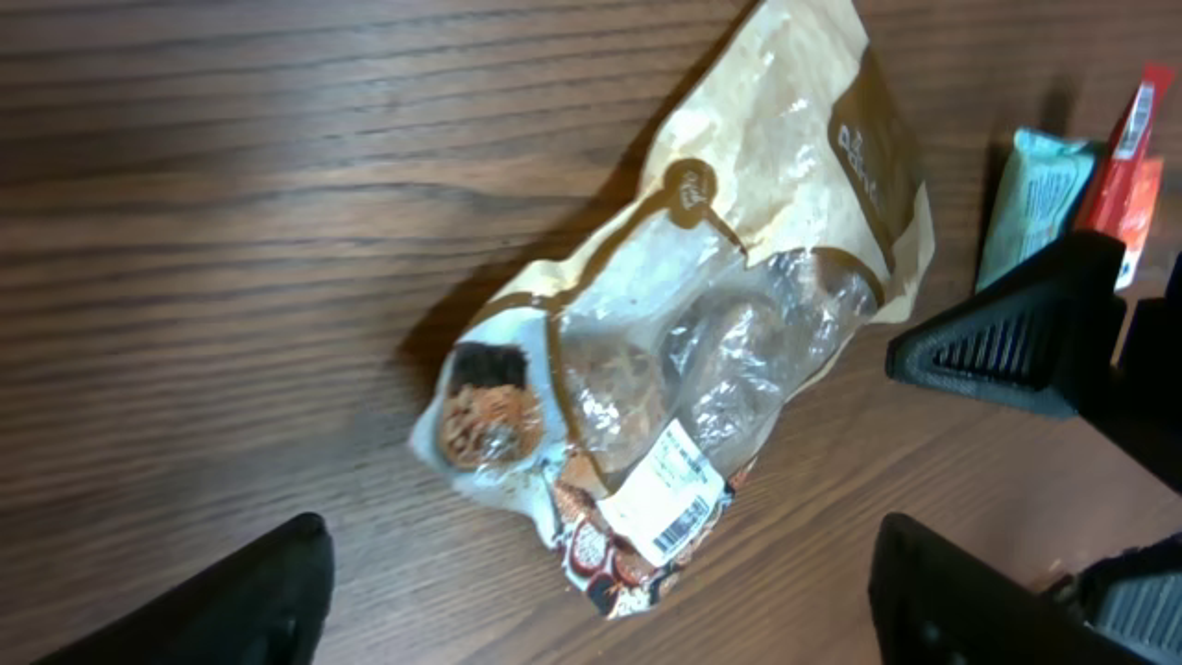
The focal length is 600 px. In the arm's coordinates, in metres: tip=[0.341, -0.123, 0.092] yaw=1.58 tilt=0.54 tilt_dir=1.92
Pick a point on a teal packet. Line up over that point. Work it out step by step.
Teal packet: pixel (1053, 163)
Where the gripper would land: (448, 392)
Gap right in the picture ≈ 0.299 m
Gap up in the picture ≈ 0.061 m
Picture right, in the arm's axes = (cos(yaw), sin(yaw)) = (cos(1.58), sin(1.58)) = (-0.009, 1.000)
Picture up, in the arm's axes = (-sin(yaw), cos(yaw)) = (-1.000, -0.009)
Move = gap right × picture right + gap up × picture up = 0.299 × (-0.009, 1.000) + 0.061 × (-1.000, -0.009) = (-0.064, 0.298) m
Target = tip + move = (0.341, -0.123) + (-0.064, 0.298) = (0.277, 0.175) m
Length of the move = √((-0.064)² + 0.298²) = 0.305 m
Lined up already (within 0.02 m)? 0.305 ≥ 0.02, so no
